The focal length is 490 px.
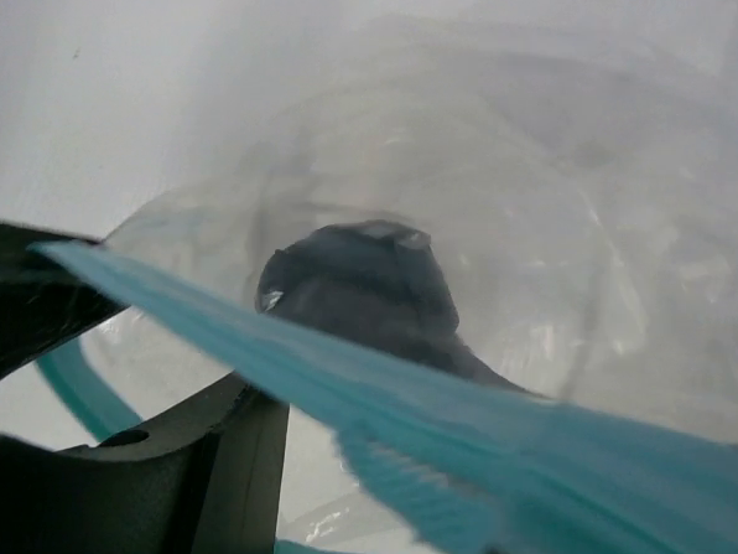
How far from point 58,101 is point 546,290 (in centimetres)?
30.0

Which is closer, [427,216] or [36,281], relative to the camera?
[36,281]

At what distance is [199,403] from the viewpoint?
9.1 centimetres

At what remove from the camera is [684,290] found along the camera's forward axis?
258mm

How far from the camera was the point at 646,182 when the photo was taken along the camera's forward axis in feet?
0.854

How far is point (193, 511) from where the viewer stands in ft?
0.209

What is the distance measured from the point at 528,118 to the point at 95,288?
0.235 meters

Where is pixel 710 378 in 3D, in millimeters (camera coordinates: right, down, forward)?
(184, 55, 255)

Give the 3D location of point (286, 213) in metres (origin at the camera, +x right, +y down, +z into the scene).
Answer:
(-0.046, -0.035, 0.271)

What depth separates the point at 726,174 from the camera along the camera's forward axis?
0.257 meters

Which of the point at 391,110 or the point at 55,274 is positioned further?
the point at 391,110

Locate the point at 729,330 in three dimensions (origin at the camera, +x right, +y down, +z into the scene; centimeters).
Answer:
(19.4, 2.9, 25.3)

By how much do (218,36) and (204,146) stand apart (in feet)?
0.209

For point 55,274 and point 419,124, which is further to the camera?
point 419,124

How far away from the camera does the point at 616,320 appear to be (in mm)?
261

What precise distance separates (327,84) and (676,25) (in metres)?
0.194

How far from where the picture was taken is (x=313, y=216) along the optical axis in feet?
0.889

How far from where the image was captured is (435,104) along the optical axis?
269mm

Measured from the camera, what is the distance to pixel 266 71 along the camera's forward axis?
274 mm

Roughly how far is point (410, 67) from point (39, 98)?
216 mm
